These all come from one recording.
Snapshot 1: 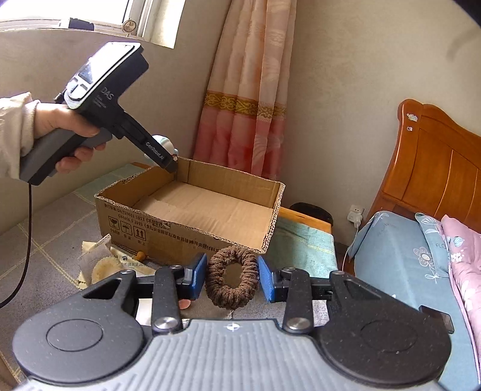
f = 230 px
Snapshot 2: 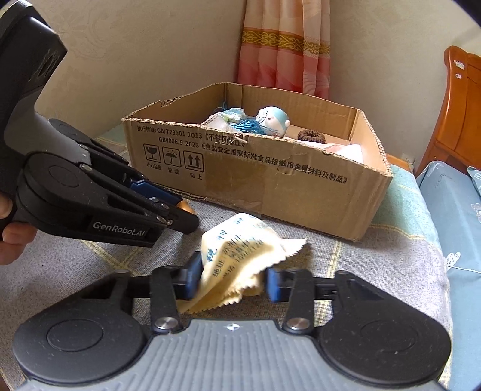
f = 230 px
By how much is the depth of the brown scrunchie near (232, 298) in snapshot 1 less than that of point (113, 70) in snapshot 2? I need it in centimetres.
19.2 centimetres
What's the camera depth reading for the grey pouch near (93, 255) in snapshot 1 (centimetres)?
24.3 centimetres
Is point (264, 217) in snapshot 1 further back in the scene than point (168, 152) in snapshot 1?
yes
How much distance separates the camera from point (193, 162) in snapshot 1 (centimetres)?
48.3 centimetres
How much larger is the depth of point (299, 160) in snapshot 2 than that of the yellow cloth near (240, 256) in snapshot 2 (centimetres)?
2.7 centimetres
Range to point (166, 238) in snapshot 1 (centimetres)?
26.9 centimetres
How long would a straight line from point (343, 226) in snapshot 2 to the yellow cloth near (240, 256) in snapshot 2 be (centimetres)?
10.1 centimetres
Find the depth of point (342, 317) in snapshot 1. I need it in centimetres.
6.0 centimetres
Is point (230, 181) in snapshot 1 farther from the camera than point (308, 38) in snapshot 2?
no
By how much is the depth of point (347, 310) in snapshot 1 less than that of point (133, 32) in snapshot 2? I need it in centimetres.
24.9 centimetres
